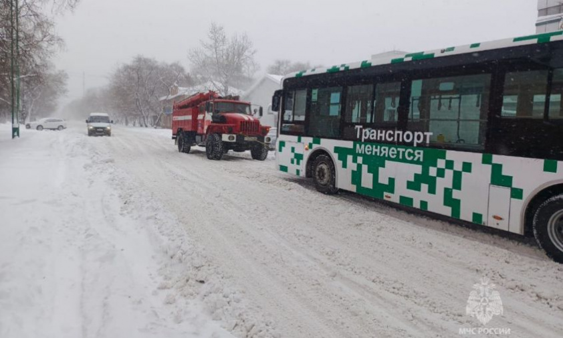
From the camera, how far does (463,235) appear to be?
588 cm

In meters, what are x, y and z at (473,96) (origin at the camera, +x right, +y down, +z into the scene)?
(2.93, -1.11, 5.68)

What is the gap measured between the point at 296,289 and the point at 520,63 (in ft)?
14.2

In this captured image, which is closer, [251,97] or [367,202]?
[367,202]

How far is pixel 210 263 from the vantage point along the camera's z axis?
14.8ft

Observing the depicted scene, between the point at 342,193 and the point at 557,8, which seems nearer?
the point at 342,193

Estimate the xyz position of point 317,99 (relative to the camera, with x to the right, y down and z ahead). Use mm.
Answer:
(877, -1674, 8977)

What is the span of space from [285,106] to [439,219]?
509cm

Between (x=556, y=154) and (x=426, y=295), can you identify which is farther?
(x=556, y=154)

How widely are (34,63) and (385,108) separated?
2274cm

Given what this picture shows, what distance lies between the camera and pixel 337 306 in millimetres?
3635

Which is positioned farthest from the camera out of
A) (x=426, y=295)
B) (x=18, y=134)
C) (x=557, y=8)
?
(x=18, y=134)

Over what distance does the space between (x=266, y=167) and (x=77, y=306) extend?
9813mm

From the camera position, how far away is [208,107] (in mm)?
16078

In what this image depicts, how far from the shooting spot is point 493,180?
541cm

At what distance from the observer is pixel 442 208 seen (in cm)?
608

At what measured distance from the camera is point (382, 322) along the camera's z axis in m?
3.38

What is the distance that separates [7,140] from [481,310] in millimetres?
23850

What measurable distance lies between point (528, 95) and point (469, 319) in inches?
130

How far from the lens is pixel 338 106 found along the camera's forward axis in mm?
8367

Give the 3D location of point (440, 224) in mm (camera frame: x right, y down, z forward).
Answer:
(2752, 958, 6434)

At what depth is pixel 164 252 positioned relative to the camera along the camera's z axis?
480 cm

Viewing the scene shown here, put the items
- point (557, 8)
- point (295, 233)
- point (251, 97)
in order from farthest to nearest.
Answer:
1. point (251, 97)
2. point (557, 8)
3. point (295, 233)
